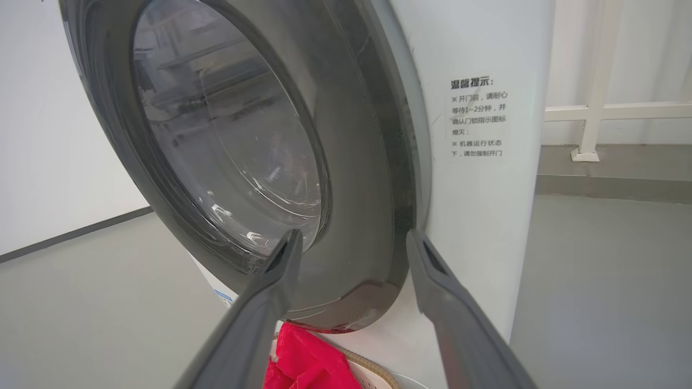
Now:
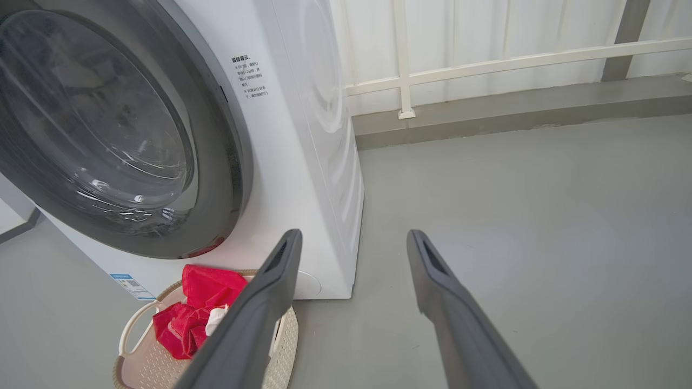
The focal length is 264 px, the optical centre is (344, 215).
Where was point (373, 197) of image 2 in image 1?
[529, 269]
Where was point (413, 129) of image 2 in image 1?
[596, 180]
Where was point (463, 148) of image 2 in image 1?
[678, 222]
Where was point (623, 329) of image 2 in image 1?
out of view
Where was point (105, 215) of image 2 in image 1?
[218, 249]
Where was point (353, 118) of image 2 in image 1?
hidden
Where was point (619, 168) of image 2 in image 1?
out of view
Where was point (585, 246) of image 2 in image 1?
out of view
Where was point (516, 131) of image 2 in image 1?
out of view
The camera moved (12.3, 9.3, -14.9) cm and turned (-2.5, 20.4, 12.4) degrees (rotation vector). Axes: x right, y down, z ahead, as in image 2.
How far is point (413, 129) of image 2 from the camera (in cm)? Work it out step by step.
Same point in image 1: (596, 180)
Lens distortion: too large to triangulate
Depth by eye ≈ 118.1 cm
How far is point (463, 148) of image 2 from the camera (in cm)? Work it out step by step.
Same point in image 1: (678, 222)
Lens distortion: too large to triangulate
Depth by eye ≈ 109.9 cm
